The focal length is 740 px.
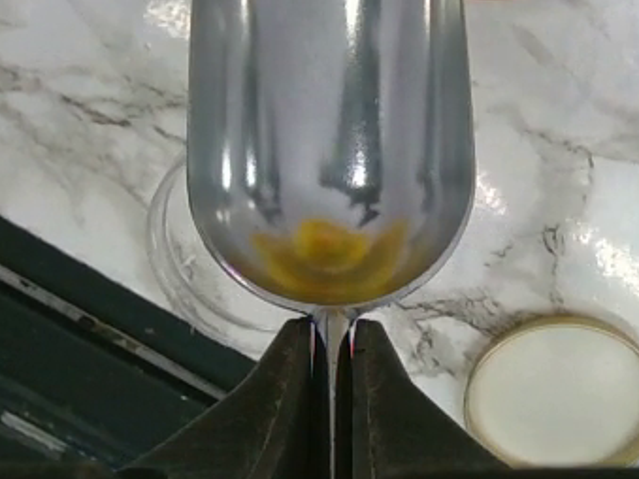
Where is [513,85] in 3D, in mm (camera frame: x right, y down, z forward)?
(73, -58, 275)

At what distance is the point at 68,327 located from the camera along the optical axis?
36.2 centimetres

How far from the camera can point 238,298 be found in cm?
33.5

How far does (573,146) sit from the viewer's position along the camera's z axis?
0.919 feet

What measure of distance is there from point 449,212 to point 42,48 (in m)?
0.228

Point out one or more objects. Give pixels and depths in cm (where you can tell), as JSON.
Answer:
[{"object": "clear glass jar", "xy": [178, 251]}, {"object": "metal scoop", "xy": [325, 65], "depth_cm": 13.1}]

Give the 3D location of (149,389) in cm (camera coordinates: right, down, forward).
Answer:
(-8.2, 7.3, 36.6)

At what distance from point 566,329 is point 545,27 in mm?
125

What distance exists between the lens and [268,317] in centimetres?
33.6

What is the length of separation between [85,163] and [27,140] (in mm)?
27

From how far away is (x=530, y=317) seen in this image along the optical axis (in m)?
0.312

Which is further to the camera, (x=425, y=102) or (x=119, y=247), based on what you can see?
(x=119, y=247)

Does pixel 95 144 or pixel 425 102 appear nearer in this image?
pixel 425 102

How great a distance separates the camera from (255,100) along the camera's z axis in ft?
0.433

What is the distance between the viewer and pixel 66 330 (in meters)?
0.363

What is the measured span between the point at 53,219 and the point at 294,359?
249mm

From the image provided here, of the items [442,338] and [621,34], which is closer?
[621,34]

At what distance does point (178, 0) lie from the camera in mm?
287
